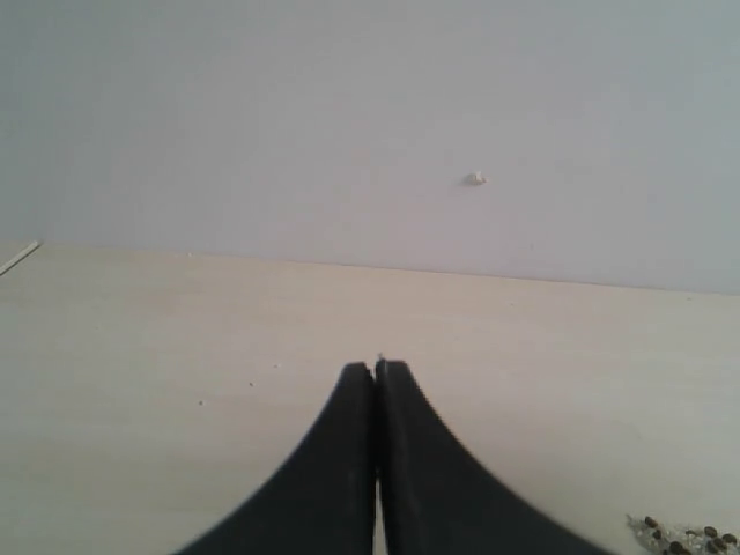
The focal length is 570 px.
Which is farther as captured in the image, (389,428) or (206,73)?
(206,73)

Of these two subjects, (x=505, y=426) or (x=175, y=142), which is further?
(x=175, y=142)

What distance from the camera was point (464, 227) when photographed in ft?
2.285

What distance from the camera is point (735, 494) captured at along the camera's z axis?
40.6 centimetres

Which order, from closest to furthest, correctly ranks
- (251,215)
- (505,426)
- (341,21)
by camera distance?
(505,426) < (341,21) < (251,215)

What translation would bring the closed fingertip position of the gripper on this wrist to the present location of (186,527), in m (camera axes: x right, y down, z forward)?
(-0.111, 0.135, 0.228)

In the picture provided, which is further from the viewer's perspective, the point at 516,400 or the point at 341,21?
the point at 341,21

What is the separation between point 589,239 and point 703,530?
38.3 cm

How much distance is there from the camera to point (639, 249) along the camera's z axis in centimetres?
70.3

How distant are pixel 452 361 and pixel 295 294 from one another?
19.9 cm

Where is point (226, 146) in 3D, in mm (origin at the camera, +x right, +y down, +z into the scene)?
(-163, -122, 657)

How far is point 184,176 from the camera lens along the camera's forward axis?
675 millimetres

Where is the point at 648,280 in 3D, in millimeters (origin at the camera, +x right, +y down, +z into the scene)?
(353, 36, 723)

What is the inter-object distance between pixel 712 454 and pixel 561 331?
18.7cm

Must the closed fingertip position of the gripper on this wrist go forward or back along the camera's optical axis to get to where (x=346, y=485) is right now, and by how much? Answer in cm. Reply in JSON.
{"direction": "back", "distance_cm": 4.6}

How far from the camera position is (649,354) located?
57.6cm

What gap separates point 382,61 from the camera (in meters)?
0.610

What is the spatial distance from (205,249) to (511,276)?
1.278 ft

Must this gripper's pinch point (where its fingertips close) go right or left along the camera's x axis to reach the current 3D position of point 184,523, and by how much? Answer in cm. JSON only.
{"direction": "left", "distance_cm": 11.4}

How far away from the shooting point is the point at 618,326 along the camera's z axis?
626 millimetres

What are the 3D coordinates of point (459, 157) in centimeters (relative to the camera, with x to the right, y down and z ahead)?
(10.6, -10.8, 65.7)

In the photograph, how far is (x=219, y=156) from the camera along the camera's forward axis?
66.3cm

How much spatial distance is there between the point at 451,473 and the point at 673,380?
542mm

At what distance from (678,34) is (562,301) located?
30.7 cm

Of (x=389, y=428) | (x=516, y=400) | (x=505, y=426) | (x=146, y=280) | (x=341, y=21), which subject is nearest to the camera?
(x=389, y=428)

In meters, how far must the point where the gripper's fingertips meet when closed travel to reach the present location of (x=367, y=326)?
0.465

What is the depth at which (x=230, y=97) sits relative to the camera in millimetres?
632
